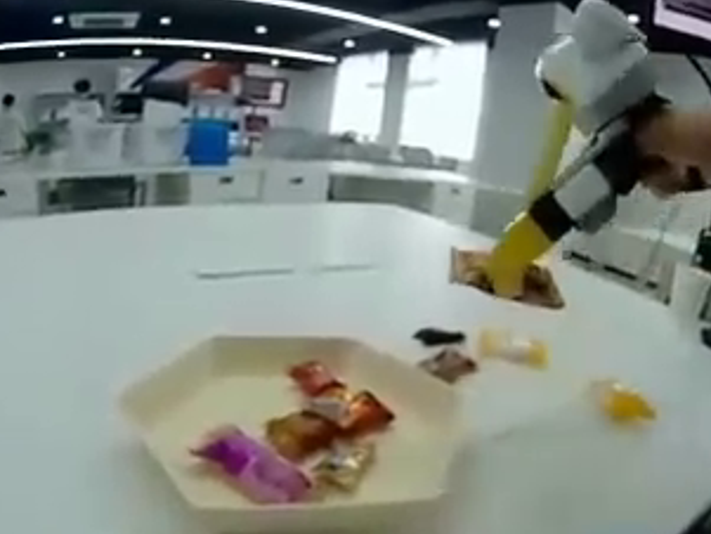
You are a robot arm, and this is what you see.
The estimated depth of pixel (483, 168) from the camera is 4.6 meters.
The straight-line distance between pixel (400, 161) and pixel (475, 246) is 3.9 meters.
Pixel (709, 457) lies at roughly 0.3 meters from the camera.
